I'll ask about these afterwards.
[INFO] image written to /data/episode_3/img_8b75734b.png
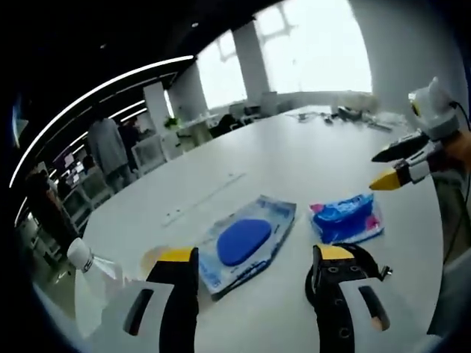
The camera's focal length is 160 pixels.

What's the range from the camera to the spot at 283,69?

2.109 m

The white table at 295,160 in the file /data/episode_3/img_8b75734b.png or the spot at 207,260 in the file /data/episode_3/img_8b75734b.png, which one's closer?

the spot at 207,260 in the file /data/episode_3/img_8b75734b.png

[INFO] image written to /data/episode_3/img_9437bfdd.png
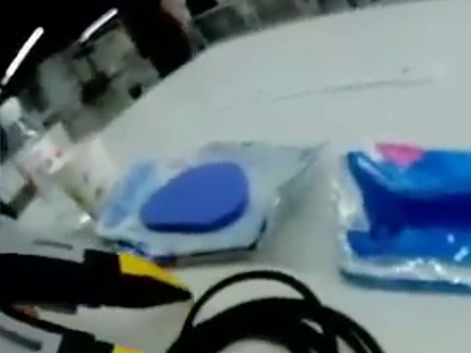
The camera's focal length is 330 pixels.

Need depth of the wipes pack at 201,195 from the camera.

0.268 m

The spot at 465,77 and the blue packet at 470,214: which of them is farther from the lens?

the spot at 465,77

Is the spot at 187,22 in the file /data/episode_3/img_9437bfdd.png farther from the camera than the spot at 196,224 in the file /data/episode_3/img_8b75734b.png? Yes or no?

yes

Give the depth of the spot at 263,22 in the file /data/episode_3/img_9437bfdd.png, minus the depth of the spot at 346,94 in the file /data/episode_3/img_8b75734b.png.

1.293 m

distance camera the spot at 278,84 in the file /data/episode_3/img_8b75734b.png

2.325 m

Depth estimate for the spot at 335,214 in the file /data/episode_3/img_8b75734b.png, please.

0.232 m

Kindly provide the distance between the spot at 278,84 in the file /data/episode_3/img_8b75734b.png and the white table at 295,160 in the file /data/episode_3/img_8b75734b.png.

2.456 m

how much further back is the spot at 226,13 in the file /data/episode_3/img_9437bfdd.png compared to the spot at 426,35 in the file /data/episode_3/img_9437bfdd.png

1.996 m

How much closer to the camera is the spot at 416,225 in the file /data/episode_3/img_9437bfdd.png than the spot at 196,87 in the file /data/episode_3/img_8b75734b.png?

3.981 m

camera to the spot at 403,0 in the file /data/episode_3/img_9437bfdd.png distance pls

1.637 m

